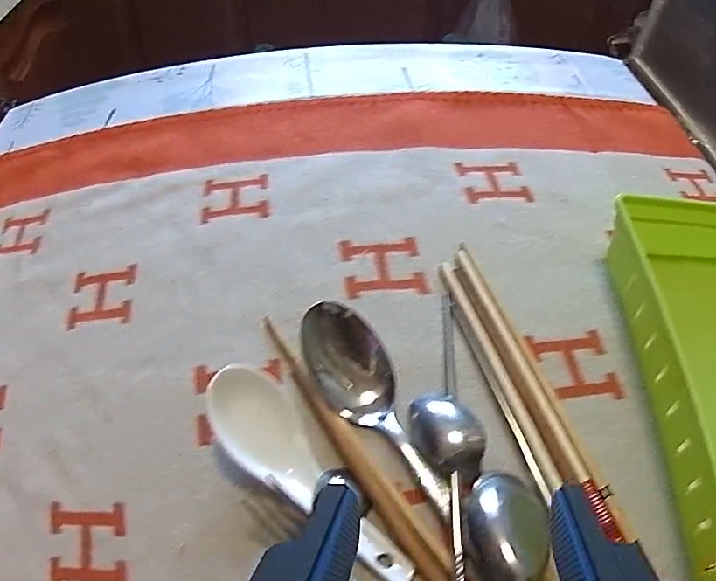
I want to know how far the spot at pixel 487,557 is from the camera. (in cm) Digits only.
19.3
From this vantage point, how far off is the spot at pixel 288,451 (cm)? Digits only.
24.0
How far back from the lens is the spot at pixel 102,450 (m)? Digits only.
0.247
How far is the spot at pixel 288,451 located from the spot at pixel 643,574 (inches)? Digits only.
7.3
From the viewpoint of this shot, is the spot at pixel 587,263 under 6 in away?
no
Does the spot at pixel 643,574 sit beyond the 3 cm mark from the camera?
yes
